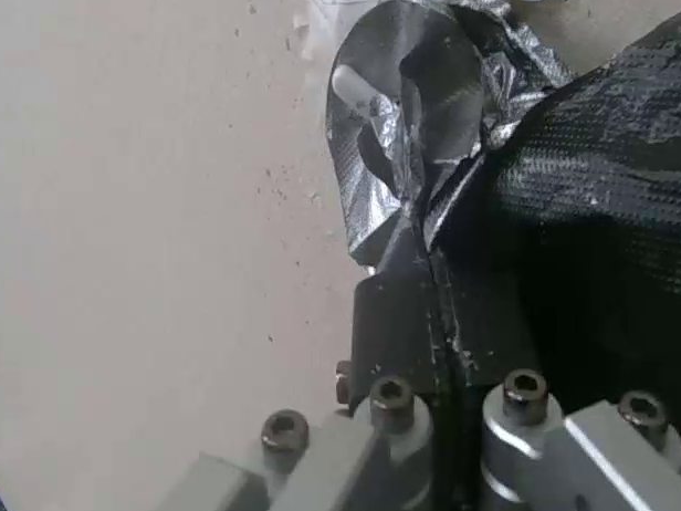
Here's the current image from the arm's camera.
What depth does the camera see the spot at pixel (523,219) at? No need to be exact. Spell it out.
Twelve centimetres.
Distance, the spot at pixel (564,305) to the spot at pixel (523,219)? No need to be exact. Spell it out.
Two centimetres.
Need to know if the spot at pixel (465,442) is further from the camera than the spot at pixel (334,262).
No.
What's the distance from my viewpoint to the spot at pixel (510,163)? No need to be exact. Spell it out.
Twelve centimetres.
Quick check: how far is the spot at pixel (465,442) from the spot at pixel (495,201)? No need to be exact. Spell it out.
Four centimetres.
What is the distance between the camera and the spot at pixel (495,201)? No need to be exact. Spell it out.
Twelve centimetres.
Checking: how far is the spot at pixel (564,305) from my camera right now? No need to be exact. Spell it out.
Twelve centimetres.
